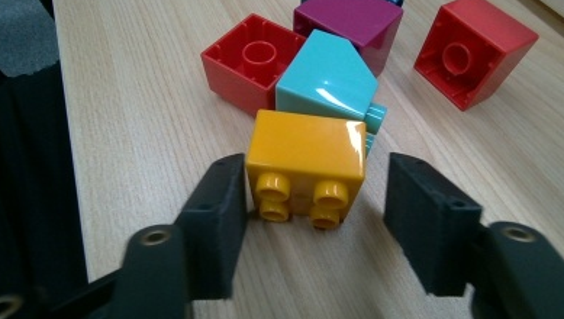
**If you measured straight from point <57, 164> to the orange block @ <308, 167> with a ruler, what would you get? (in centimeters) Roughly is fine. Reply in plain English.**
From point <57, 164> to the orange block @ <308, 167> it is 18 centimeters.

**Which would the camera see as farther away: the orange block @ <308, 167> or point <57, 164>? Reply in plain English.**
Of the orange block @ <308, 167> and point <57, 164>, the camera is farther from point <57, 164>.

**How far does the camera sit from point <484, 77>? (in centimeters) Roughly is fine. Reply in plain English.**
The distance between the lens and point <484, 77> is 12 centimeters.

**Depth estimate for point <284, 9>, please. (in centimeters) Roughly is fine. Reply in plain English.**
Point <284, 9> sits 17 centimeters from the camera.

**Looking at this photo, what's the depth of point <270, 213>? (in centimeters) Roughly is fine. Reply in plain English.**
The estimated depth of point <270, 213> from the camera is 10 centimeters.

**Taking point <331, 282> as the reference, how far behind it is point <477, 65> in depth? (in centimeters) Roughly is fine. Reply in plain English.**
Point <477, 65> is more remote from the camera than point <331, 282> by 2 centimeters.

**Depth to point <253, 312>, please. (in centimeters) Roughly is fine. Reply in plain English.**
Point <253, 312> lies at roughly 9 centimeters from the camera.

